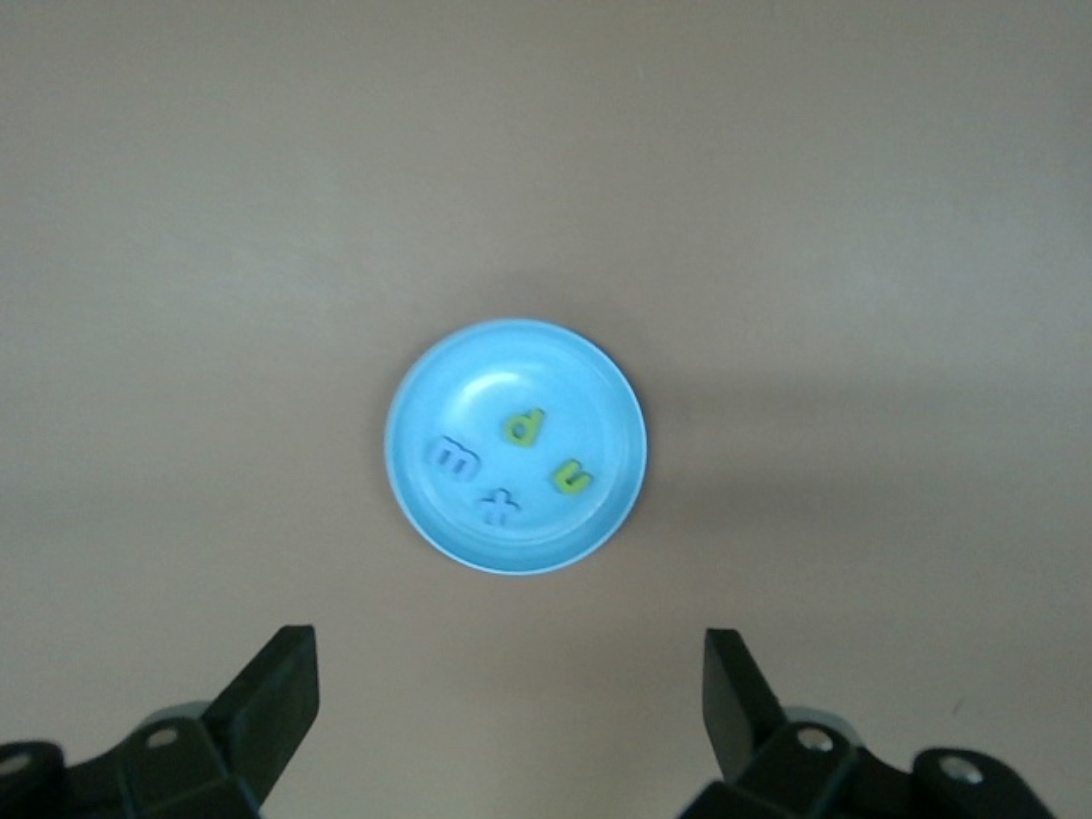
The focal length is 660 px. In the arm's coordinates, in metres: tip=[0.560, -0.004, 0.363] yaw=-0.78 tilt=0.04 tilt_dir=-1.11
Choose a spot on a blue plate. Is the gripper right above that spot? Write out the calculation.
Blue plate: pixel (517, 442)
Going straight down, the gripper lands at: (522, 448)
Offset right in the picture ≈ -0.004 m
Offset up in the picture ≈ 0.005 m
Picture right, in the arm's axes = (cos(yaw), sin(yaw)) = (cos(-0.78), sin(-0.78)) = (0.711, -0.703)
Picture up, in the arm's axes = (-sin(yaw), cos(yaw)) = (0.703, 0.711)
Move = offset right * picture right + offset up * picture up = -0.004 * (0.711, -0.703) + 0.005 * (0.703, 0.711) = (0.001, 0.006) m
Target = tip + move = (0.560, -0.004) + (0.001, 0.006) = (0.561, 0.002) m
Length of the move = sqrt(0.001^2 + 0.006^2) = 0.006 m
Lined up (within 0.02 m)? 0.006 < 0.02, so yes
